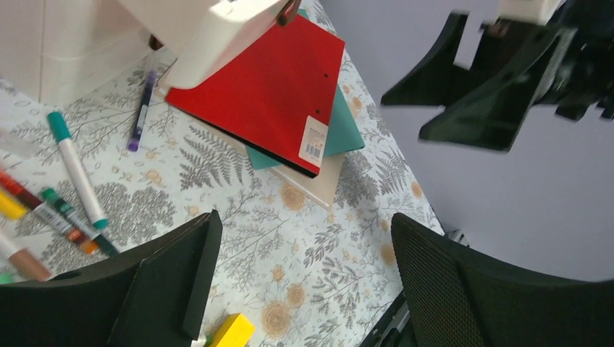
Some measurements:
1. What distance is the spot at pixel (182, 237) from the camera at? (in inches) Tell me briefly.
From the lens, the spot at pixel (182, 237) is about 4.2 in away.
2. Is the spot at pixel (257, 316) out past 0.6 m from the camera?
No.
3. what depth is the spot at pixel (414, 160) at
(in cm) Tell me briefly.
The spot at pixel (414, 160) is at a depth of 77.2 cm.
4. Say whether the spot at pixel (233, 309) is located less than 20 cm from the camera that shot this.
No.
